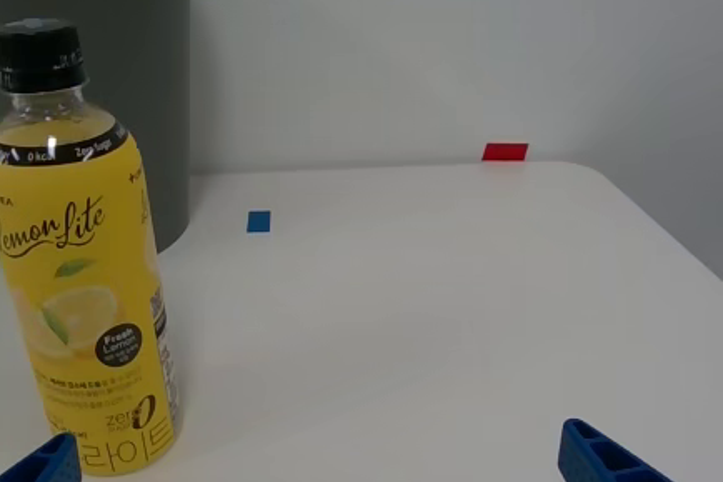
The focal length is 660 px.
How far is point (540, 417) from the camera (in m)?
0.349
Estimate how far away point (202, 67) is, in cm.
57.9
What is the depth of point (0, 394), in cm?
36.4
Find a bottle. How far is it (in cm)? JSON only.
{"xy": [72, 289], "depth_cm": 25.7}
